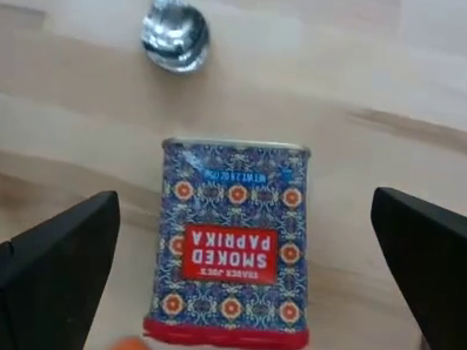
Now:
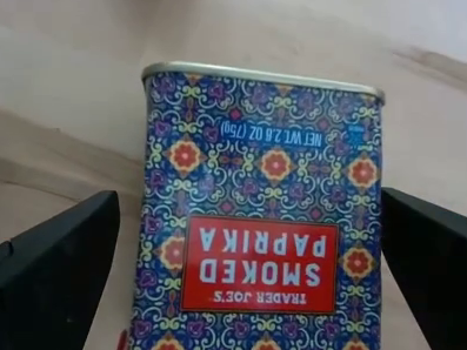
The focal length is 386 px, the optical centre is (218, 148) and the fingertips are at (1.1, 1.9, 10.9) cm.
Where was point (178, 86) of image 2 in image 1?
[179, 151]
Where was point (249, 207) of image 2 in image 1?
[222, 219]
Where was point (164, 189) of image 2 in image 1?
[171, 209]
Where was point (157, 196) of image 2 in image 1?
[167, 213]
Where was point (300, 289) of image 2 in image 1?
[253, 269]
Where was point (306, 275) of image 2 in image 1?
[257, 260]
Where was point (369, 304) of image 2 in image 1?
[298, 280]
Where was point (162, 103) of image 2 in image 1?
[171, 161]
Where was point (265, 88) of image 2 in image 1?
[229, 149]
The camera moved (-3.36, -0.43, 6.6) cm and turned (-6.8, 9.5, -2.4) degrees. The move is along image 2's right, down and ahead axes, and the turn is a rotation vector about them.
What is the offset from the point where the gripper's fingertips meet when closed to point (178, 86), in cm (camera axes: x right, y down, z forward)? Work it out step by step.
In image 1: (179, 151)
Lens distortion: small
Corrected for the turn = (179, 151) rotated by (6.8, -9.5, 2.4) degrees = (113, 101)
Shift in x = 113 - 178 = -65 px
Pixels from centre = 113 - 218 = -105 px
Depth = (focal length · move right - pixels from centre · move ahead) / shift = (386 · (-3.36) - (-105) · 6.6) / (-65) = (-1296.96 - (-693)) / (-65) = -603.96 / (-65) = 9.3 cm
Right of the camera = (x - centre x) · depth / focal length = (178 - 218) · 9.3 / 386 = -1.0 cm
Down from the camera = (y - centre y) · depth / focal length = (86 - 148) · 9.3 / 386 = -1.5 cm
Offset = (right, down, depth) - fingertips = (-1.0, -1.5, 9.3) - (1.1, 1.9, 10.9) = (-2.1, -3.4, -1.6) cm
Between the fingers? no
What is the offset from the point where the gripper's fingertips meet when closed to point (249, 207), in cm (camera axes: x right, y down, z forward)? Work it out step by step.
In image 1: (222, 219)
Lens distortion: small
Corrected for the turn = (222, 219) rotated by (6.8, -9.5, 2.4) degrees = (156, 172)
Shift in x = 156 - 249 = -93 px
Pixels from centre = 156 - 218 = -62 px
Depth = (focal length · move right - pixels from centre · move ahead) / shift = (386 · (-3.36) - (-62) · 6.6) / (-93) = (-1296.96 - (-409.2)) / (-93) = -887.76 / (-93) = 9.5 cm
Right of the camera = (x - centre x) · depth / focal length = (249 - 218) · 9.5 / 386 = 0.8 cm
Down from the camera = (y - centre y) · depth / focal length = (207 - 148) · 9.5 / 386 = 1.5 cm
Offset = (right, down, depth) - fingertips = (0.8, 1.5, 9.5) - (1.1, 1.9, 10.9) = (-0.3, -0.4, -1.4) cm
Between the fingers? yes
